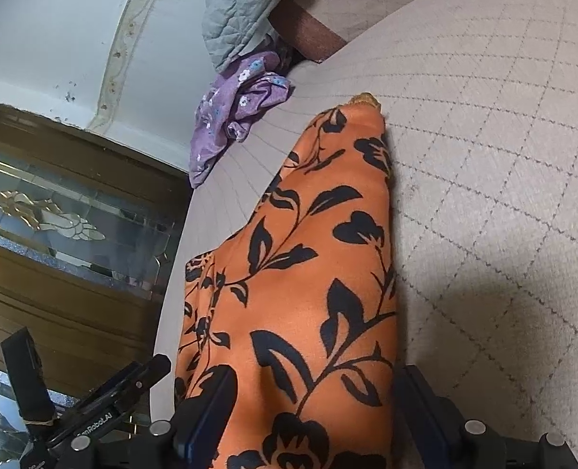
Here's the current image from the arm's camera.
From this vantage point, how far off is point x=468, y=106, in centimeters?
Looks like 16.7 centimeters.
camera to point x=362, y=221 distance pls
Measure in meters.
It's roughly 0.145 meters from the lens.
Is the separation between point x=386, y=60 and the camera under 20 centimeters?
no
